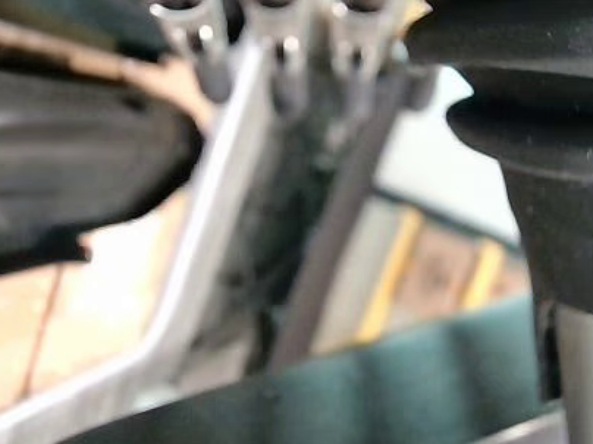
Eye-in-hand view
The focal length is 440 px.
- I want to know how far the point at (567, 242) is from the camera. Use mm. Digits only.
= 72
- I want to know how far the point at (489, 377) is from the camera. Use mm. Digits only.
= 143
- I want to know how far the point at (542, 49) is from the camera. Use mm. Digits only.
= 55
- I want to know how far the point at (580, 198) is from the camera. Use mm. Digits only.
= 67
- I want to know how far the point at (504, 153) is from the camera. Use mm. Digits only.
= 67
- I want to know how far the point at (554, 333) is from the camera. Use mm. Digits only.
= 90
